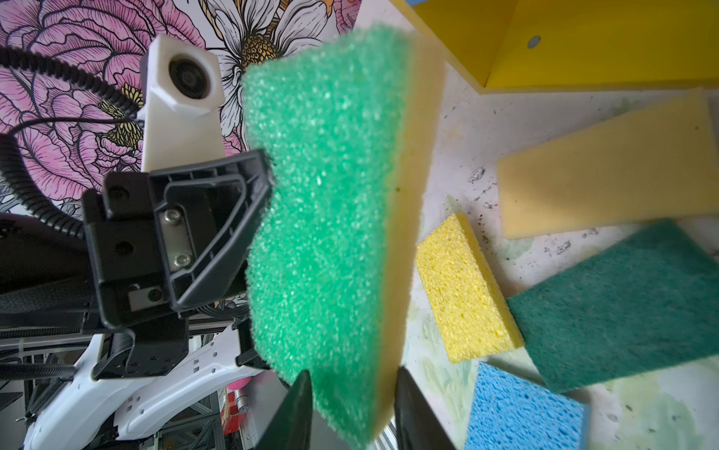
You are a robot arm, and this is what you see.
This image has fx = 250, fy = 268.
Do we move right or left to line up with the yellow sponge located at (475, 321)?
right
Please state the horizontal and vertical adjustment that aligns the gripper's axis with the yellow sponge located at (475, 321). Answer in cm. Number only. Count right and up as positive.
11.3, -7.6
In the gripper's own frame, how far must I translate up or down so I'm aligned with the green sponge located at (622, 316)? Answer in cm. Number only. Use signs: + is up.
-2.8
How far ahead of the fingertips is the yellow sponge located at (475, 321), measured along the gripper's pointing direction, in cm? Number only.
10.8
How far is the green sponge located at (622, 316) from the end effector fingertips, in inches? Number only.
7.5
